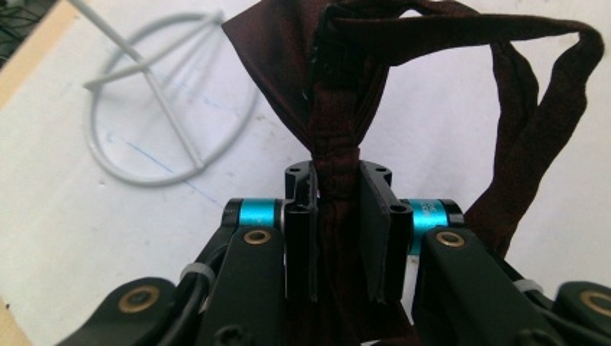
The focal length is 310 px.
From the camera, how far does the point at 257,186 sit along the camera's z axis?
7.58 inches

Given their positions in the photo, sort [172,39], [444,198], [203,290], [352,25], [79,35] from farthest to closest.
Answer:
[79,35], [172,39], [444,198], [352,25], [203,290]

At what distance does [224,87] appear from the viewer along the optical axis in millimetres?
219

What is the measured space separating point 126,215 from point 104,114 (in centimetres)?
8.5

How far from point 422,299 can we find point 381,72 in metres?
0.06

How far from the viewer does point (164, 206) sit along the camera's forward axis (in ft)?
0.66

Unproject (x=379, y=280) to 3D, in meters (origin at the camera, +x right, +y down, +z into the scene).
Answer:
(0.019, 0.027, 0.080)

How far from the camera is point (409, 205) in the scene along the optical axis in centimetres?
8.1

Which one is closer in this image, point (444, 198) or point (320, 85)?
point (320, 85)

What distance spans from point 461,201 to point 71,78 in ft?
0.99

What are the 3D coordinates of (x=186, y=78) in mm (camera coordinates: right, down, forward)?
(-87, -69, 228)

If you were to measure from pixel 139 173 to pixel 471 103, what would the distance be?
0.710 ft

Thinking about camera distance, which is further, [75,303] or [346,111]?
[75,303]

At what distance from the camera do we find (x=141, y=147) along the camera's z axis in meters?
0.22

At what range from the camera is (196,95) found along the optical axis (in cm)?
22.2

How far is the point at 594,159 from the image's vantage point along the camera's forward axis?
15.9 centimetres

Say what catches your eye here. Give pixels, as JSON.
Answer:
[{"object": "dark maroon bow tie", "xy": [339, 108]}]

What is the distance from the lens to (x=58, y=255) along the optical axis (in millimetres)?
208
